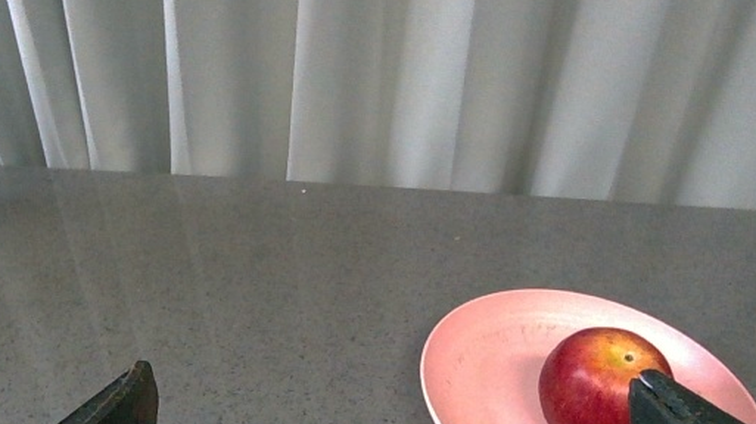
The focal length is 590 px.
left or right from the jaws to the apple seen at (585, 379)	Right
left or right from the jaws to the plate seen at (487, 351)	Right
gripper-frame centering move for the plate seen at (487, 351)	11.4 centimetres to the right and 22.4 centimetres down
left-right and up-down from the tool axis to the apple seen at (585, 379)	14.6 centimetres to the right and 17.1 centimetres down
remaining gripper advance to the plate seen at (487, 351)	29.2 centimetres
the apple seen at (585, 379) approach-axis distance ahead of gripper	19.7 centimetres
